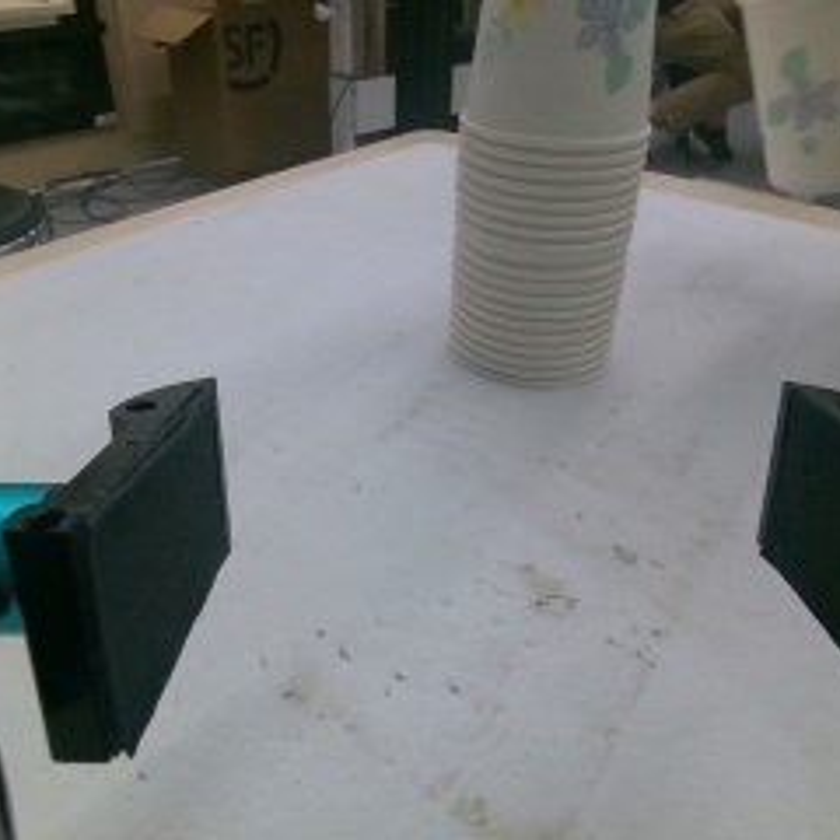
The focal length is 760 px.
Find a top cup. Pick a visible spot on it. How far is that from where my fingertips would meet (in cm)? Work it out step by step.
Where the fingertips would meet: at (496, 462), depth ≈ 11.2 cm
Top cup: at (565, 54), depth ≈ 24.9 cm
Forward = object depth - fingertip depth = 24.9 - 11.2 = 13.7 cm
Right of the fingertips ≈ 3.6 cm
Down from the fingertips ≈ -12.7 cm
Straight-line distance = sqrt(forward^2 + right^2 + down^2) = sqrt(13.7^2 + 3.6^2 + (-12.7)^2) = 19.0 cm
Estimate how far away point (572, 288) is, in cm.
29.3
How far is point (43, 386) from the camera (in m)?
0.30
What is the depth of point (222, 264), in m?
0.43
